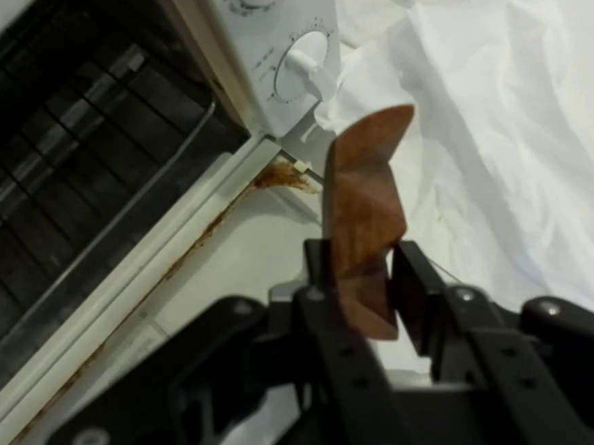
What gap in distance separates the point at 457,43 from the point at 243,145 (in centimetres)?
14.1

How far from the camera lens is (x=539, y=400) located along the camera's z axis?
0.085m

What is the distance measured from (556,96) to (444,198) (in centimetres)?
8.6

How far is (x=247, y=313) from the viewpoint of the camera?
11.8 cm

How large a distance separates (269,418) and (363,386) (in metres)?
0.211

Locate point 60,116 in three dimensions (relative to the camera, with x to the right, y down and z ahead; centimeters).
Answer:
(-14.2, -6.4, 29.3)

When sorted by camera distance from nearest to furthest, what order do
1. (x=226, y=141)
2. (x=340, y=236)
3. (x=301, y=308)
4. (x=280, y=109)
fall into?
(x=301, y=308), (x=340, y=236), (x=280, y=109), (x=226, y=141)

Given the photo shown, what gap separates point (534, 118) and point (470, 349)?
9.15 inches

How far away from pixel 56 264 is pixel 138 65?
12.3 cm

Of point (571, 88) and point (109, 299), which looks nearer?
point (109, 299)

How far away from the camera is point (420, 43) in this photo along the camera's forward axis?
294 millimetres

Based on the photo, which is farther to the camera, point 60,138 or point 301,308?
point 60,138

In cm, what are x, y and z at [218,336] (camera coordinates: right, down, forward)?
(-1.7, 2.5, 10.8)

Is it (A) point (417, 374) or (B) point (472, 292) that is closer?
(B) point (472, 292)

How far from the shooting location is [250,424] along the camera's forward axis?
0.283 m

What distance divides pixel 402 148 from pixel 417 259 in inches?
6.52

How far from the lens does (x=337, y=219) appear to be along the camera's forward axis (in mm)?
158

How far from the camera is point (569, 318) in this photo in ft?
0.387

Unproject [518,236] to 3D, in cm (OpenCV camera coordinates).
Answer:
(11.8, 0.8, 27.4)

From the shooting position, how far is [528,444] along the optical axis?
0.243 ft

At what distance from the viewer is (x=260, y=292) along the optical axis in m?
0.304

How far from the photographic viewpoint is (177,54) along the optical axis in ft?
0.820

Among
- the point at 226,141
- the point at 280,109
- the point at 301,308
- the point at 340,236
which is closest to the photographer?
the point at 301,308
